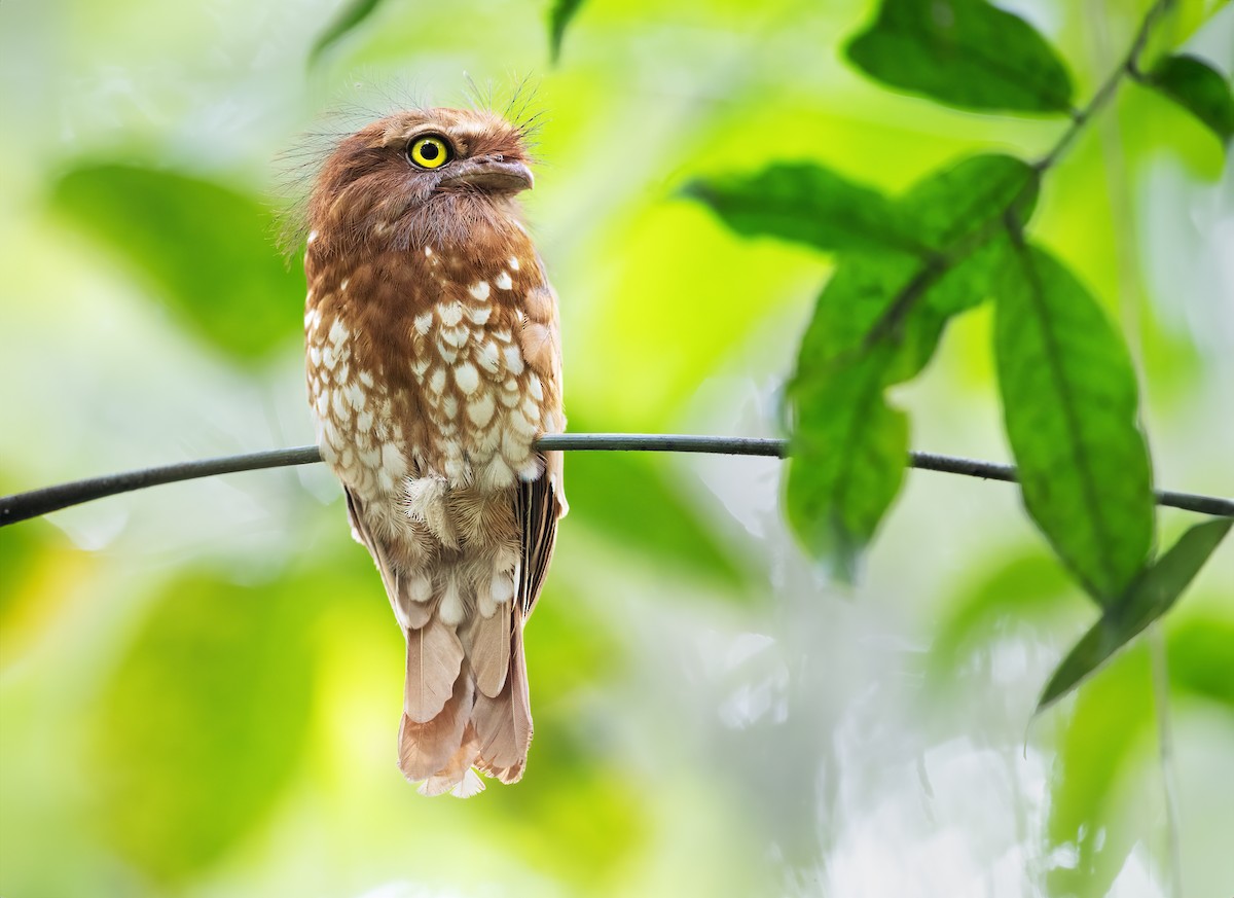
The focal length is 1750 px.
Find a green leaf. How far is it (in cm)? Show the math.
Location: (1074, 422)
Endpoints: (1029, 247), (1116, 600)
Size in the image = sqrt((1116 - 1029)**2 + (600 - 247)**2) = 364 px
Actual size ~ 11.2 cm
Depth = focal length * actual size / size in the image = 1750 * 11.2 / 364 = 53.8 cm
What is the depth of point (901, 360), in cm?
53.8
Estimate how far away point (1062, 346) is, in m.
0.54
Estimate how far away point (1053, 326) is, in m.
0.54
